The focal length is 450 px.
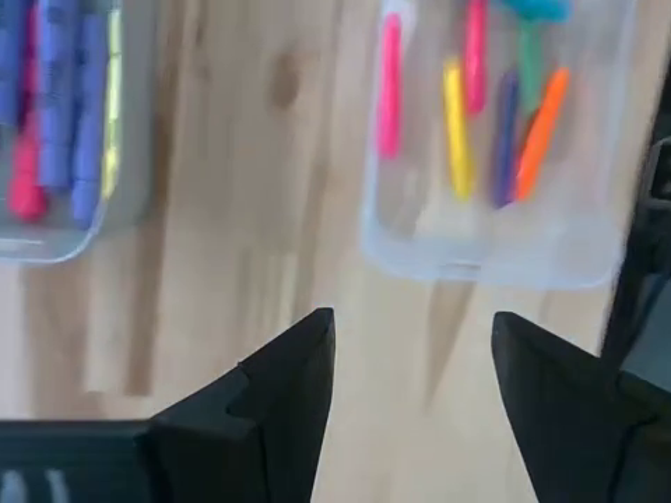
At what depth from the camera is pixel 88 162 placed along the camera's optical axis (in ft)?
0.913

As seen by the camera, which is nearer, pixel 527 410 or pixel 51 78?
pixel 527 410

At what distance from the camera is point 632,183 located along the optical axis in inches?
11.57

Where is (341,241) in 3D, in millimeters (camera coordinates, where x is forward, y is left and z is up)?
(304, -5, 7)

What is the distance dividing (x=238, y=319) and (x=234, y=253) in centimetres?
4.5

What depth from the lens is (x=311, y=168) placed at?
29.7 centimetres

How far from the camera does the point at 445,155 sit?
0.961 ft

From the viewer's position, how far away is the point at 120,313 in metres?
0.314

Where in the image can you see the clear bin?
(492, 239)

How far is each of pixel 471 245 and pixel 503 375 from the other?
0.215m

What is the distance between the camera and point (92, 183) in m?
0.281

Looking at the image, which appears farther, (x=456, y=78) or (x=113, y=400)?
(x=113, y=400)

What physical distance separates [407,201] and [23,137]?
228 millimetres

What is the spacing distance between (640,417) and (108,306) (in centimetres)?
32.0

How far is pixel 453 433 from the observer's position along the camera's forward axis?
32.3cm

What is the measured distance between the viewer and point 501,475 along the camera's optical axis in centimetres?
32.8

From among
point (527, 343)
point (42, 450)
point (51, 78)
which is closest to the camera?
point (42, 450)

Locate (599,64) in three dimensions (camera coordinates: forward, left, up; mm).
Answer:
(283, -175, 124)
